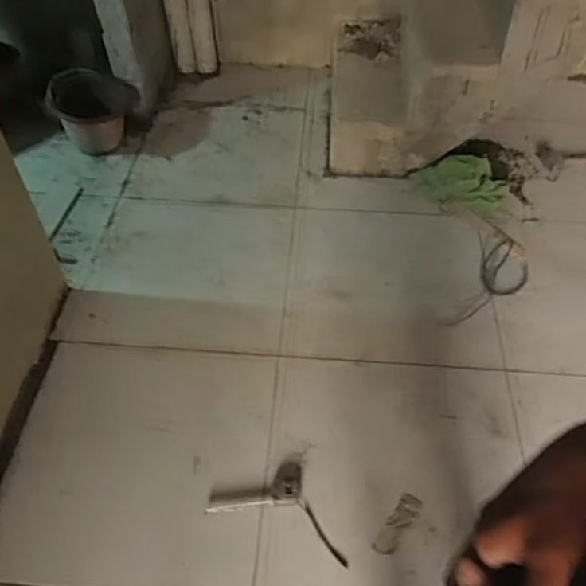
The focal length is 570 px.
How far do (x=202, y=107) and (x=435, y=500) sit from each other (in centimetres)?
180.4

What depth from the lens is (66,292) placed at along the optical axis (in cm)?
176.3

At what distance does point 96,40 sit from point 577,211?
2172 mm

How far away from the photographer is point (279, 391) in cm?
154.4

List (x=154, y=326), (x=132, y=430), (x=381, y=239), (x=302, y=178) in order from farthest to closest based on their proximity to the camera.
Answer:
(x=302, y=178) → (x=381, y=239) → (x=154, y=326) → (x=132, y=430)

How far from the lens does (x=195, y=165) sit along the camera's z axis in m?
2.223

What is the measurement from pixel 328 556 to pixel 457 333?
0.756 meters

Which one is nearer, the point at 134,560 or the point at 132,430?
the point at 134,560

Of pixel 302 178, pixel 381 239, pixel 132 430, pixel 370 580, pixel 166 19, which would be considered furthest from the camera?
pixel 166 19

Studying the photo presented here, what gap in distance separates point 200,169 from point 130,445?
3.781 ft

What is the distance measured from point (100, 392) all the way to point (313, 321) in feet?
2.074

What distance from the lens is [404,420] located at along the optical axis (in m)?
1.497

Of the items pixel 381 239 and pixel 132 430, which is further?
pixel 381 239

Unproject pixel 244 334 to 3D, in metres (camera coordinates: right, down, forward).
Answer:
(-0.142, 0.121, 1.668)

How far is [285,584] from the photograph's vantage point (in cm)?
122.4

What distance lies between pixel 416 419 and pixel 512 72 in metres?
1.138

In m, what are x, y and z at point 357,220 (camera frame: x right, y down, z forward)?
(0.228, -0.256, 2.014)

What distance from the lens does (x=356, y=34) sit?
7.938ft

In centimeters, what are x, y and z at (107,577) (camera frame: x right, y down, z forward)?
(-40.2, 61.9, 123.2)

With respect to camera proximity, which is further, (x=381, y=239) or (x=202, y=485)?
(x=381, y=239)

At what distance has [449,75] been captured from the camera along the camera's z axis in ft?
5.755

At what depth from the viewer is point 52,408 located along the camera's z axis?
1492mm

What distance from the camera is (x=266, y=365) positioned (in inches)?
62.92
